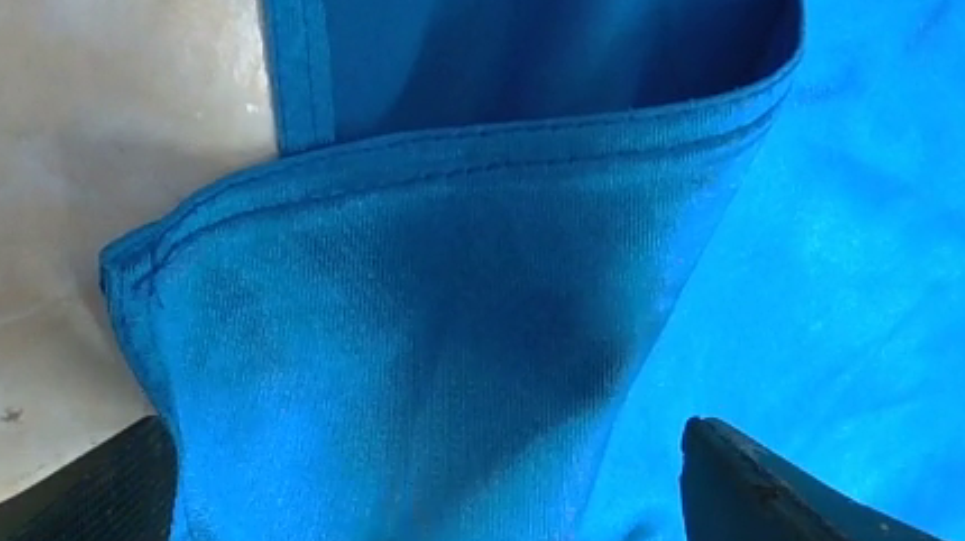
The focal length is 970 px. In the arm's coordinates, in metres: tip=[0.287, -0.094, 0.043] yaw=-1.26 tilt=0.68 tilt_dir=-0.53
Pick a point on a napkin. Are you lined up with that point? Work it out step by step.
Napkin: at (853, 185)
Spot straight below the gripper: (355, 378)
Offset right in the image ≈ 0.132 m
Offset up in the image ≈ 0.014 m
Image right, in the arm's axes = (cos(yaw), sin(yaw)) = (cos(-1.26), sin(-1.26)) = (0.306, -0.952)
Image up, in the arm's axes = (-sin(yaw), cos(yaw)) = (0.952, 0.306)
Move = offset right × image right + offset up × image up = 0.132 × (0.306, -0.952) + 0.014 × (0.952, 0.306) = (0.054, -0.121) m
New position = tip + move = (0.287, -0.094) + (0.054, -0.121) = (0.341, -0.215) m
Length of the move = √(0.054² + (-0.121)²) = 0.133 m
Lined up (within 0.02 m)? 0.133 ≥ 0.02, so no
